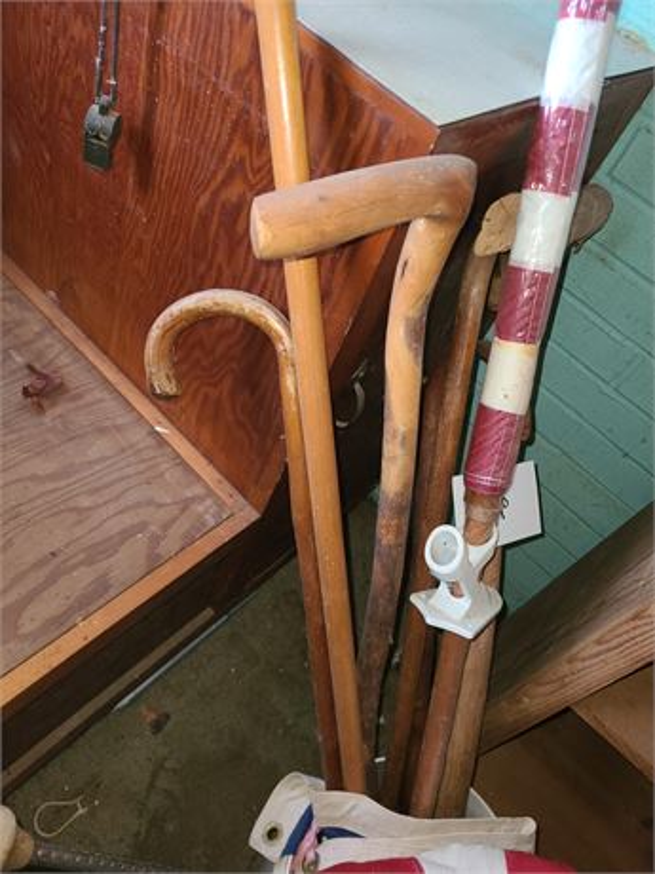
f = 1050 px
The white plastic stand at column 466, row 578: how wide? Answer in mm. ~77mm.
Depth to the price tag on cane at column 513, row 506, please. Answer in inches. ~43in.
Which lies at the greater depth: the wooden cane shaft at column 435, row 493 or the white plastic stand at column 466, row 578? The wooden cane shaft.
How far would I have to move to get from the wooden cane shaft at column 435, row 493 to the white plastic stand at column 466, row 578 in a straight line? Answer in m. ~0.17m.
